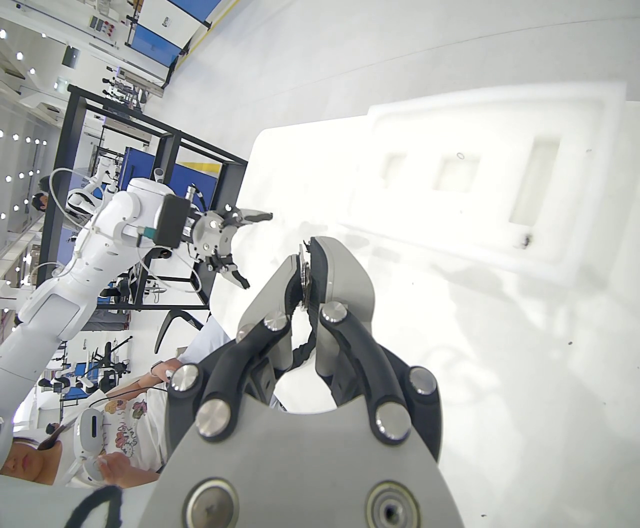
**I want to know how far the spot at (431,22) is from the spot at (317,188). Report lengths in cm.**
about 121.5 centimeters

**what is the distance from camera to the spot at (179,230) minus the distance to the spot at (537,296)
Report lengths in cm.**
about 6.5 centimeters

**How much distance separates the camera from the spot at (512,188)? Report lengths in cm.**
about 24.6 centimeters

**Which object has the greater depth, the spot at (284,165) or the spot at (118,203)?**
the spot at (284,165)

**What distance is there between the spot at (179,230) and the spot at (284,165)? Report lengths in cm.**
about 36.5 centimeters

